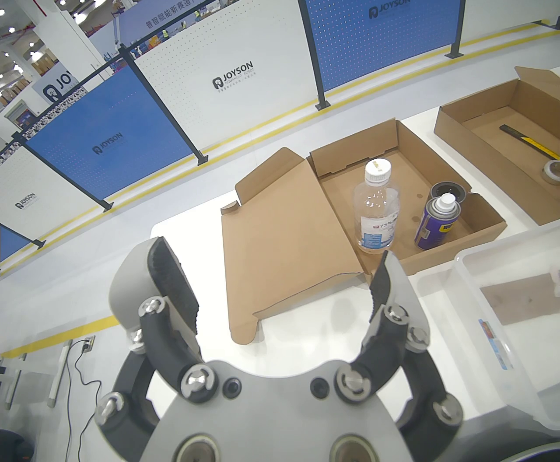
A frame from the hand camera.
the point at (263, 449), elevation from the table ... 322 mm
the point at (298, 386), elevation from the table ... 314 mm
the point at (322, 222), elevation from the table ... 61 mm
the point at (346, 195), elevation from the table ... 0 mm
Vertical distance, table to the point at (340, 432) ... 315 mm
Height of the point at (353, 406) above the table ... 311 mm
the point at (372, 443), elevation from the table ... 314 mm
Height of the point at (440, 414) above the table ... 294 mm
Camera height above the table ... 384 mm
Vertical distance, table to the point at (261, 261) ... 25 mm
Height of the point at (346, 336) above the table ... 0 mm
